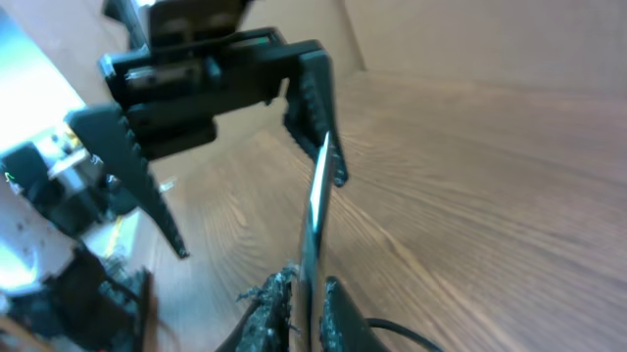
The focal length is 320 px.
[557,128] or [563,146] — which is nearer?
[563,146]

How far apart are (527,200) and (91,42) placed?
0.970m

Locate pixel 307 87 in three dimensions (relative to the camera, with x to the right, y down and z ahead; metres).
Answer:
(-0.002, -0.052, 0.189)

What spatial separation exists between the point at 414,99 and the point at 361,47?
36.2cm

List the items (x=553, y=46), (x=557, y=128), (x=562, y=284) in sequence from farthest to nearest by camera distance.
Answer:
(x=553, y=46), (x=557, y=128), (x=562, y=284)

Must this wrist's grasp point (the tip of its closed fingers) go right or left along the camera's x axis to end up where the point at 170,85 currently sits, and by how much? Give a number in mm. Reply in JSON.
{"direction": "left", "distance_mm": 76}

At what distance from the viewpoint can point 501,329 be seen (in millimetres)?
273

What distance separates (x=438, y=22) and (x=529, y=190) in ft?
1.423

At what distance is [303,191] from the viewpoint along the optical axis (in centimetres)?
59.8

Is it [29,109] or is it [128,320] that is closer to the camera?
[128,320]

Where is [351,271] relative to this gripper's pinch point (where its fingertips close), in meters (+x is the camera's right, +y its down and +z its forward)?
(0.051, 0.086, 0.300)

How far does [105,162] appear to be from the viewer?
0.455 ft

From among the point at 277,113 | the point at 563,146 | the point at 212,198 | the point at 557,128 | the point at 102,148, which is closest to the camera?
the point at 102,148

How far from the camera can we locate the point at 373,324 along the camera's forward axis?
32.7cm

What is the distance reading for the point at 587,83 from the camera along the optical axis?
1.535 feet

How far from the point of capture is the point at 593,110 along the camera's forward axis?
43.7 centimetres

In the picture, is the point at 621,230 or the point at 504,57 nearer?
the point at 621,230

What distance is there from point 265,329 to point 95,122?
126mm

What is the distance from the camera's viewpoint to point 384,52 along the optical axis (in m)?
0.883

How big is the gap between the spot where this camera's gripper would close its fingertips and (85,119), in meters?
0.121

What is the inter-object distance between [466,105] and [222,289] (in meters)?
0.534

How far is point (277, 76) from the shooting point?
0.197 metres

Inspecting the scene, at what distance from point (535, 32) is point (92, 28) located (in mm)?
944

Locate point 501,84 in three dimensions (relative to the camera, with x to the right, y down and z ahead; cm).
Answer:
(36.0, -17.0, 59.7)

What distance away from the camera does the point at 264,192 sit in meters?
0.661

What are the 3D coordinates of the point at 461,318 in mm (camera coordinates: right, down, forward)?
(141, 135, 295)

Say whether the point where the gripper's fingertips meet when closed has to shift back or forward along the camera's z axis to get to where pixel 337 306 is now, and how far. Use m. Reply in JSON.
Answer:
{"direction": "back", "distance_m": 0.021}
